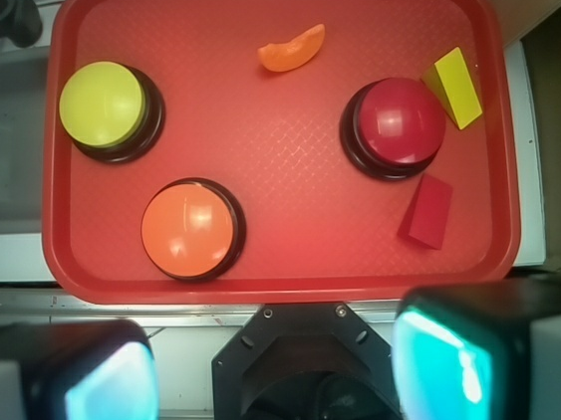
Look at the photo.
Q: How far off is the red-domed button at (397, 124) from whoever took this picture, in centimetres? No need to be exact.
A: Its depth is about 26 centimetres.
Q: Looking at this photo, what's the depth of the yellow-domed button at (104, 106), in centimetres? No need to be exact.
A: That's 26 centimetres.
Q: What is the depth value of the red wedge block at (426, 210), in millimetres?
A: About 281 millimetres.
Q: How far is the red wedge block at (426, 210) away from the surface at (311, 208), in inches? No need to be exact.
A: My estimate is 4 inches.
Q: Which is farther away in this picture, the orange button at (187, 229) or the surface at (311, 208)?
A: The surface at (311, 208) is further.
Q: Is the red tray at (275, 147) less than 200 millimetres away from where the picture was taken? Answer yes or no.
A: no
